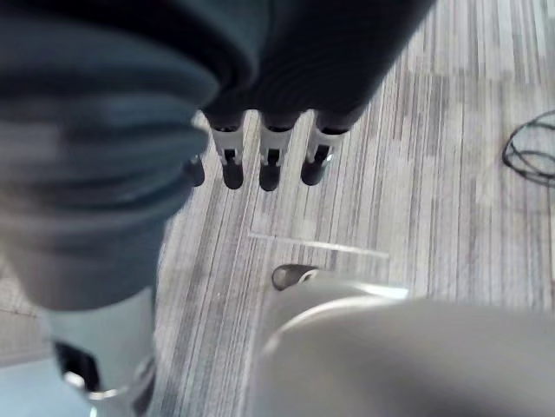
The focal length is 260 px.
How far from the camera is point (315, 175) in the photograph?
0.169 meters

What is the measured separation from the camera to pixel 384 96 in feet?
2.143

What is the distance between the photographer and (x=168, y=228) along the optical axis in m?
0.623

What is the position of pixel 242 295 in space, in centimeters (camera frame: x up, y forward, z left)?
(-16.4, 56.2, 5.9)

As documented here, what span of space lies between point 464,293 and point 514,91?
51.1cm

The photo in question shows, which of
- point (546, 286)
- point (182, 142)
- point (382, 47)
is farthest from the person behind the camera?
point (546, 286)

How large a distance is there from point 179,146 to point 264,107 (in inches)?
1.19

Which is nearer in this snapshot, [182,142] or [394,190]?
[182,142]

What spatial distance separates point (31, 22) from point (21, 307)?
0.817m

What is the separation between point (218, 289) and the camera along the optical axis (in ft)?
1.875

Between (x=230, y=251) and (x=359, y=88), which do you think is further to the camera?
(x=230, y=251)

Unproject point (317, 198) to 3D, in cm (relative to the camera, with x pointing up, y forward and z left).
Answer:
(4.9, 60.2, -11.0)

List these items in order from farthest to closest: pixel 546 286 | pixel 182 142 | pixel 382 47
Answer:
pixel 546 286 > pixel 182 142 > pixel 382 47

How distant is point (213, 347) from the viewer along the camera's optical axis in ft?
1.773

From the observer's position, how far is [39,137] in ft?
0.213

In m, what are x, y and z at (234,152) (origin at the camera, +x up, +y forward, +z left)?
(0.039, 0.153, 0.021)

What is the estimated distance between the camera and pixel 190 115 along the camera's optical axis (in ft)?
0.244

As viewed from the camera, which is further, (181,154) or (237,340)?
(237,340)

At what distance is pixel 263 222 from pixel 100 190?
0.525m

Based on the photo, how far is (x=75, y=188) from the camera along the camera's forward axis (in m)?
0.075

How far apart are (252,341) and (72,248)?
20.13 inches

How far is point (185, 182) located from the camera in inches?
3.78

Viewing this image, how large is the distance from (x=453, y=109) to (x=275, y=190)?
0.472 metres
